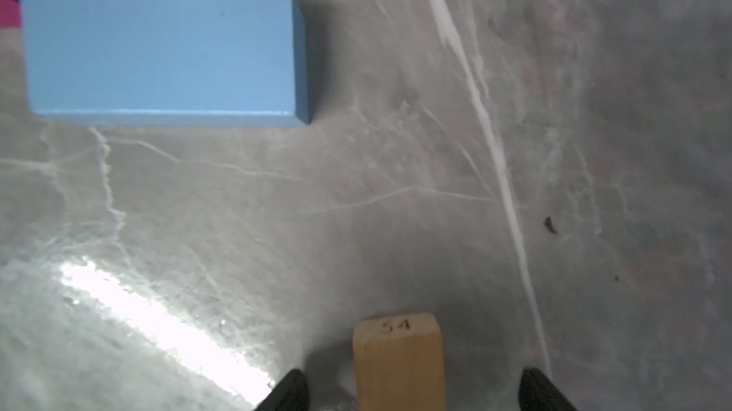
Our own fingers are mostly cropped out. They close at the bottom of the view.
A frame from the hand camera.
Report the horizontal and vertical correction that brings the gripper in line with the blue brick.
Left: 57 mm / up: 87 mm.
How far should I advance the hand so its fingertips are level with the blue brick?
12 mm.
